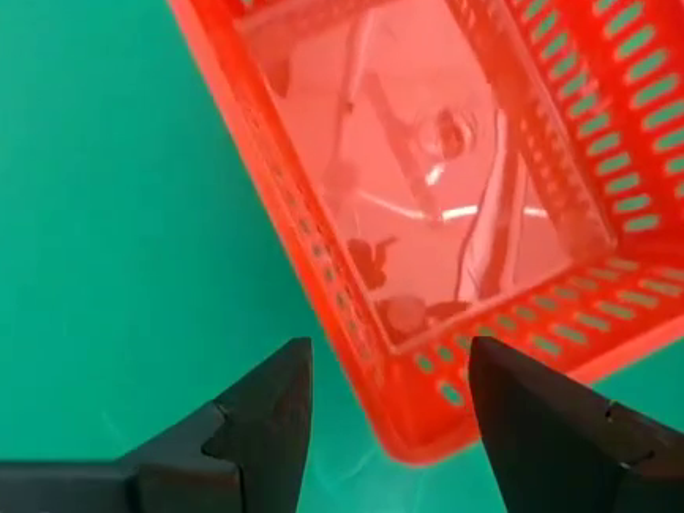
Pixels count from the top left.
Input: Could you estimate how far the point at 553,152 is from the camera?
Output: Looks like 17.0 centimeters.
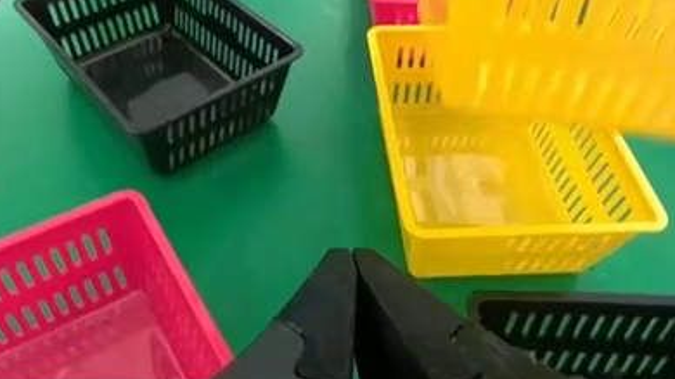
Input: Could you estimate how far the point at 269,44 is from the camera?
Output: Looks like 32.6 centimeters.
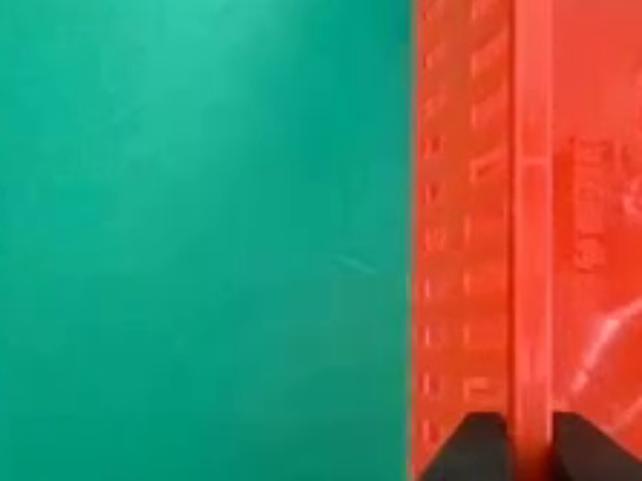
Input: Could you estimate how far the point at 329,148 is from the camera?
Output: Looks like 31.4 centimeters.
